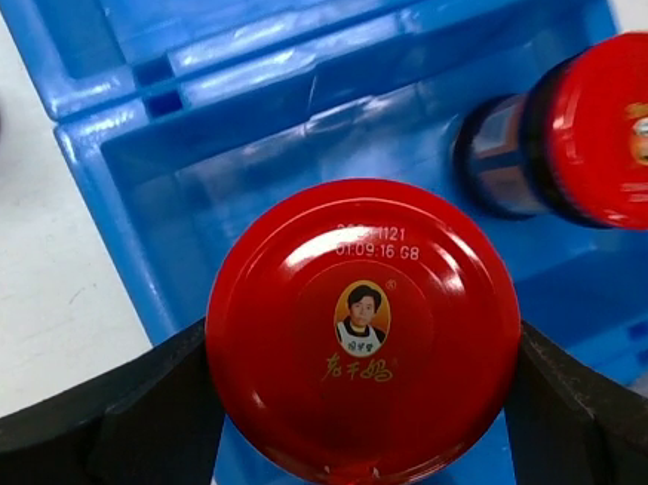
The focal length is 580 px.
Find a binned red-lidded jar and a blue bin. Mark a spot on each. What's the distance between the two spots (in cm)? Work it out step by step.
Binned red-lidded jar: at (364, 319), depth ~ 12.0 cm
Blue bin: at (229, 58), depth ~ 19.6 cm
Gap across the image ~ 9.4 cm
Depth gap = 19.6 - 12.0 = 7.6 cm
Straight-line distance = sqrt(gap across the image**2 + depth gap**2) = sqrt(9.4**2 + 7.6**2) = 12.1 cm
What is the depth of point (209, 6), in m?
0.29
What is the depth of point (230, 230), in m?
0.30
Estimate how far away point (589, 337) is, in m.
0.23
